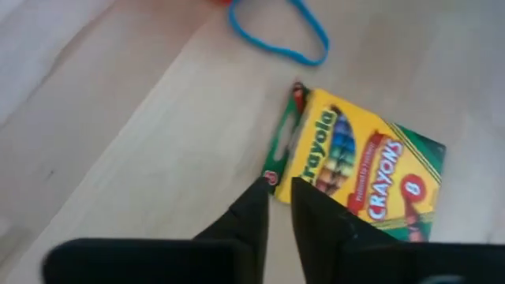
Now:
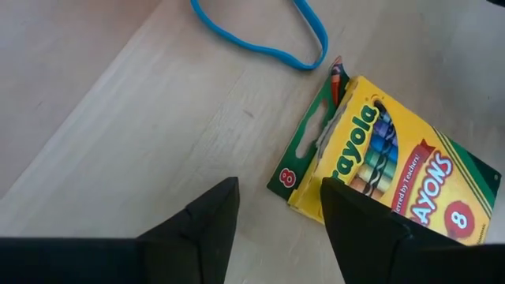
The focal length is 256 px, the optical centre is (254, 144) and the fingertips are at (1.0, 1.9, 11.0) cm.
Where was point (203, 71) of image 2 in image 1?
[236, 66]
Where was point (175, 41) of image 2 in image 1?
[216, 46]
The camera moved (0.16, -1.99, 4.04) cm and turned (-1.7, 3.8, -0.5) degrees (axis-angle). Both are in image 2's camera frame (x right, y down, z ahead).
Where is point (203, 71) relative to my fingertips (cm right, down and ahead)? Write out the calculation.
Same point in image 1: (236, 66)
Lens distortion: small
With the camera's turn undone = (236, 66) rotated by (1.7, -3.8, 0.5) degrees = (219, 57)
Disparity in x = 219 - 203 = 16 px
Pixels from centre = 219 - 254 = -35 px
Depth = (focal length * move right - pixels from centre * move ahead) / disparity = (256 * 0.16 - (-35) * 4.04) / 16 = (40.96 - (-141.4)) / 16 = 182.36 / 16 = 11.4 cm
Right of the camera = (x - centre x) * depth / focal length = (203 - 254) * 11.4 / 256 = -2.3 cm
Down from the camera = (y - centre y) * depth / focal length = (71 - 144) * 11.4 / 256 = -3.3 cm
From the fingertips = (right, down, depth) - fingertips = (-2.3, -3.3, 11.4) - (1.0, 1.9, 11.0) = (-3.3, -5.2, 0.4) cm
Is that point where the fingertips would close? no
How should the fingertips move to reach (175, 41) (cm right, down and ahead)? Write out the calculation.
Same point in image 1: (216, 46)
Lens distortion: small
With the camera's turn undone = (216, 46) rotated by (1.7, -3.8, 0.5) degrees = (199, 36)
Disparity in x = 199 - 175 = 24 px
Pixels from centre = 199 - 254 = -55 px
Depth = (focal length * move right - pixels from centre * move ahead) / disparity = (256 * 0.16 - (-55) * 4.04) / 24 = (40.96 - (-222.2)) / 24 = 263.16 / 24 = 11.0 cm
Right of the camera = (x - centre x) * depth / focal length = (175 - 254) * 11.0 / 256 = -3.4 cm
Down from the camera = (y - centre y) * depth / focal length = (41 - 144) * 11.0 / 256 = -4.4 cm
From the fingertips = (right, down, depth) - fingertips = (-3.4, -4.4, 11.0) - (1.0, 1.9, 11.0) = (-4.4, -6.3, 0.0) cm
Is that point where the fingertips would close? no
